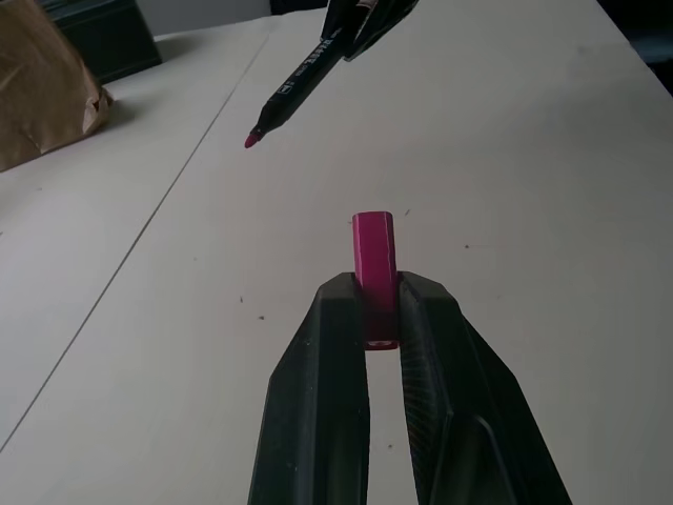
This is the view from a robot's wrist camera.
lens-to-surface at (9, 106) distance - 36.0 centimetres
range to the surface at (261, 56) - 46.6 centimetres
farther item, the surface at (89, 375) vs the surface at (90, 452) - The surface at (89, 375)
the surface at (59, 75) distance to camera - 37.5 centimetres
